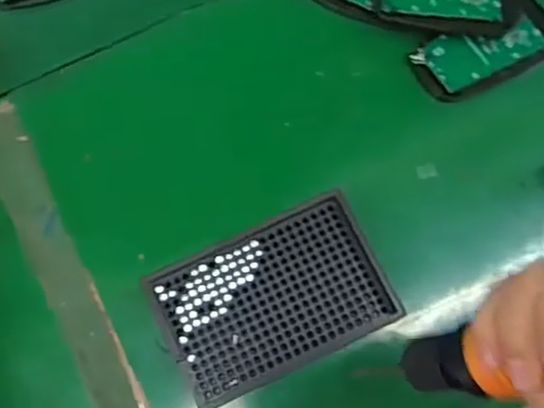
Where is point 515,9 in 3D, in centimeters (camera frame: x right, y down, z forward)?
(16.1, -12.8, 46.2)

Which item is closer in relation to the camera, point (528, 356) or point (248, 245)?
point (528, 356)

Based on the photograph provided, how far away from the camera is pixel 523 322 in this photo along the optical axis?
9.11 inches

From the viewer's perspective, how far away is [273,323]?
1.301ft

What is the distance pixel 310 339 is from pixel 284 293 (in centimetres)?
3.2

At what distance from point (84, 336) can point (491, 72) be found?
323mm

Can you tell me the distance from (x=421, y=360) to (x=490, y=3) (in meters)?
0.28

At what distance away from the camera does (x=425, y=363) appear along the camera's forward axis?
0.28 metres

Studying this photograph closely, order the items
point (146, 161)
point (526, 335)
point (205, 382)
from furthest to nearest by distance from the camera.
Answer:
point (146, 161) > point (205, 382) > point (526, 335)

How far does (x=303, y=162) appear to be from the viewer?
1.464ft

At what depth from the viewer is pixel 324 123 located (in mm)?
452

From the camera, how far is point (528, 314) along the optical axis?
23.1cm

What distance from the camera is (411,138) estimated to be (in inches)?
17.65

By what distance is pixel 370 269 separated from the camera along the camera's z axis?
0.41 meters

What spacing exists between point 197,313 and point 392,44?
0.740ft

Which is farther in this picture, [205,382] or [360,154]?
[360,154]

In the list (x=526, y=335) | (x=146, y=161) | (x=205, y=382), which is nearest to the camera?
(x=526, y=335)

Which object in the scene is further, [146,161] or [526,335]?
[146,161]

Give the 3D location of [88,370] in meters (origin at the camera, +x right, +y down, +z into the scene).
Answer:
(-0.115, 0.105, 0.395)

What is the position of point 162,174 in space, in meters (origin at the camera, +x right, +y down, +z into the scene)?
(-0.073, -0.019, 0.433)

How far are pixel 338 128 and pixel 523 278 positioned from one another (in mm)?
232

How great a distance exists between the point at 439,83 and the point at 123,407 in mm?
299

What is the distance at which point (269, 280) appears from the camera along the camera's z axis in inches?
15.89
